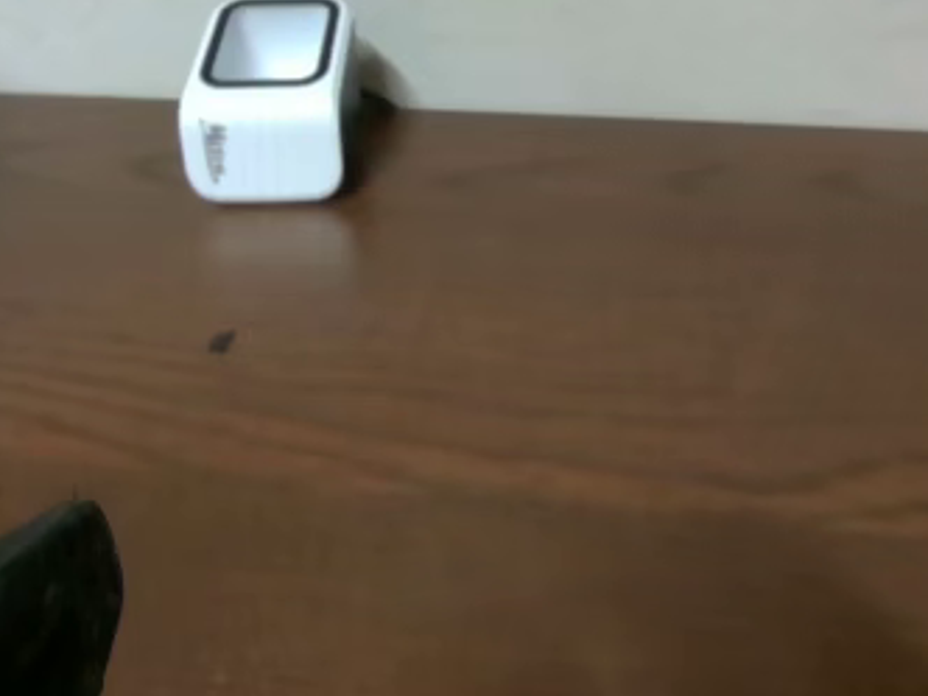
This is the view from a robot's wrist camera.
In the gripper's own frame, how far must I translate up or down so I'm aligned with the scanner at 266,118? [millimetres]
71 millimetres down
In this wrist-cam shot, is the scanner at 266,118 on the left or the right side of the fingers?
left
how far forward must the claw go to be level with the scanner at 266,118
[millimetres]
394 millimetres
